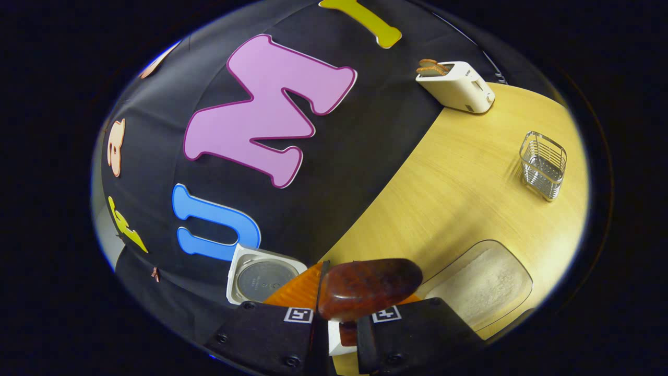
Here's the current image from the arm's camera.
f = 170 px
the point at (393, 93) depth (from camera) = 37 cm
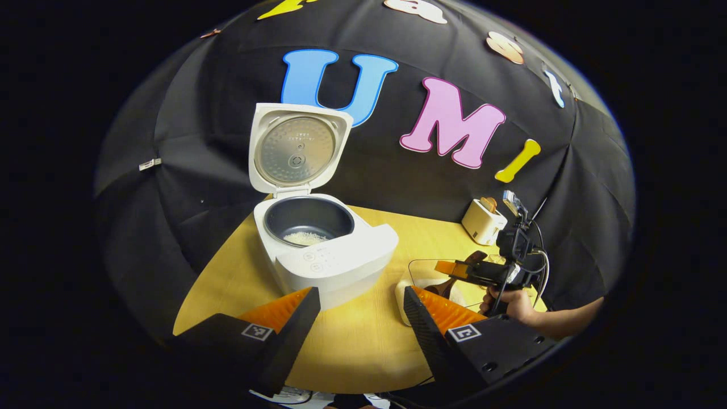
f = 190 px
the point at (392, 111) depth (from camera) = 47 cm
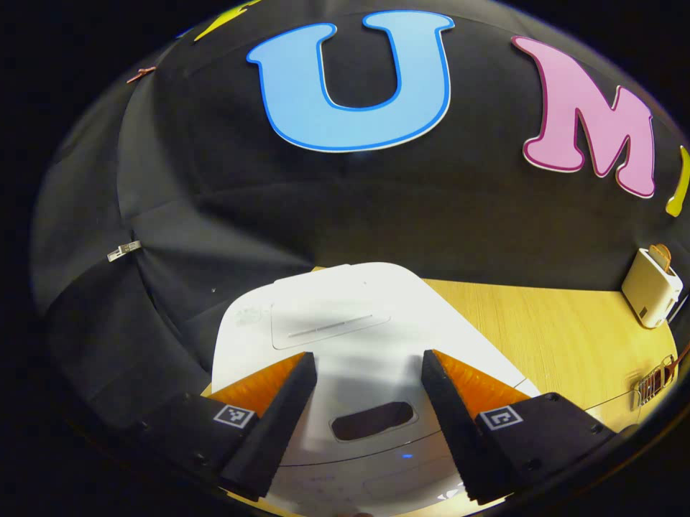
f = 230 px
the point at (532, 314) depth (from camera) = 36 cm
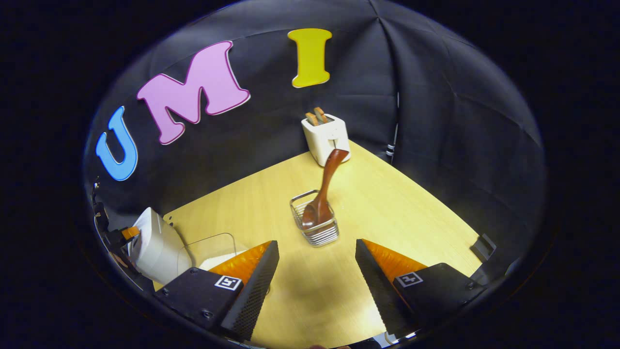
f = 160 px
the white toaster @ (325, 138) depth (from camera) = 48 cm
